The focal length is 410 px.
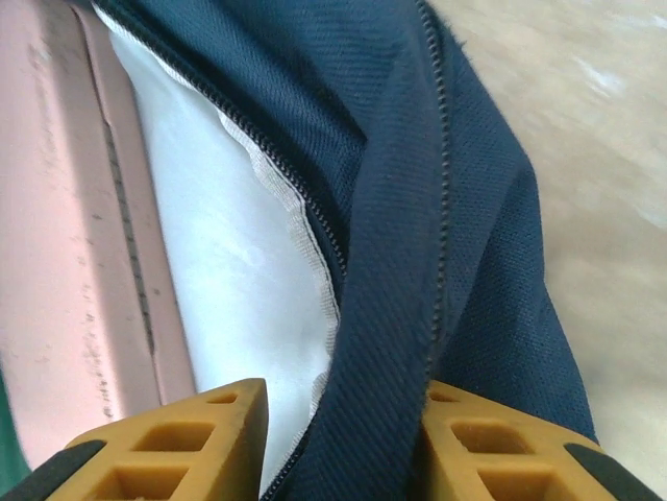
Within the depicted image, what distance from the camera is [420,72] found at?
82 mm

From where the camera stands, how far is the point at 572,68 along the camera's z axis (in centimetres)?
10.9

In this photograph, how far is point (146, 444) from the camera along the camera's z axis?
2.61 inches

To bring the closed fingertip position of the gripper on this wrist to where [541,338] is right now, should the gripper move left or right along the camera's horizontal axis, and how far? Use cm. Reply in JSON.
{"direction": "right", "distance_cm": 4.8}

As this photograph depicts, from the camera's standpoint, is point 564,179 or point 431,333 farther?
point 564,179

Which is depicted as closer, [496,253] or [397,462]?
[397,462]

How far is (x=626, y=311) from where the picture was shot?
0.333 feet

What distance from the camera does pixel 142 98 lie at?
5.84 inches

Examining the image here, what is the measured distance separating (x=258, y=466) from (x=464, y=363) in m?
0.052

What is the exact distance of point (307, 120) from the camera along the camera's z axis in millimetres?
108

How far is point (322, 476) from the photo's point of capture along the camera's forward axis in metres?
0.062

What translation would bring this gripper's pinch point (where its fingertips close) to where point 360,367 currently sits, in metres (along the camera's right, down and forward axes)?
(0.004, -0.015, -0.029)

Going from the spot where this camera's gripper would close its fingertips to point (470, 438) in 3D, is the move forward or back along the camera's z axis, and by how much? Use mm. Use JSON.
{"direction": "back", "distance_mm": 21}

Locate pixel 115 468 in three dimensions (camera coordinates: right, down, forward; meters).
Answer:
(-0.031, 0.032, 0.058)

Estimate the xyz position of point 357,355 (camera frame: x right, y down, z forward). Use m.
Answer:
(0.004, 0.017, 0.066)

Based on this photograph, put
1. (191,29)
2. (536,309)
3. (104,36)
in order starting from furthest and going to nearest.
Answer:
(104,36) > (191,29) > (536,309)

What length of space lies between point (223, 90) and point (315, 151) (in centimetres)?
3.5

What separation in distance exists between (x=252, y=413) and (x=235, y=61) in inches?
3.62

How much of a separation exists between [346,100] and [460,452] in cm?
7.7

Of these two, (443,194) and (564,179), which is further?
(564,179)

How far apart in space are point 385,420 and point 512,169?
0.063 metres

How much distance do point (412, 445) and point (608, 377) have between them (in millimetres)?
70

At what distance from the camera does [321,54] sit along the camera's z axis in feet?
0.327

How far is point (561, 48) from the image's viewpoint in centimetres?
11.0

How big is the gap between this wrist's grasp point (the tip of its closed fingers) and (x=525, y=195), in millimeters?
65

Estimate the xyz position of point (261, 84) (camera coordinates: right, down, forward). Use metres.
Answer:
(-0.019, -0.045, 0.112)

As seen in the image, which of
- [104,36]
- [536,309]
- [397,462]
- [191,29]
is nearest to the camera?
[397,462]
